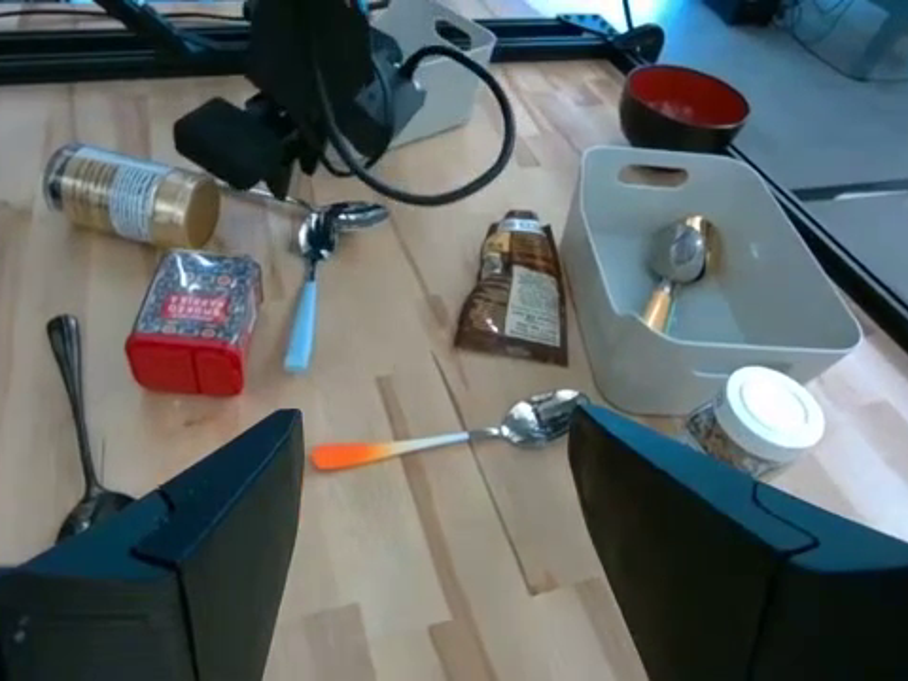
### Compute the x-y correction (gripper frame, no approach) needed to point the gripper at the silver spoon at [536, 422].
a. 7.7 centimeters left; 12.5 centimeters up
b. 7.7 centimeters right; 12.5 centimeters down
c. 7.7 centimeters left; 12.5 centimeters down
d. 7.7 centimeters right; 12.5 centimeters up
b

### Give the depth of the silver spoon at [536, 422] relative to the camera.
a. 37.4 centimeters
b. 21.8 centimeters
a

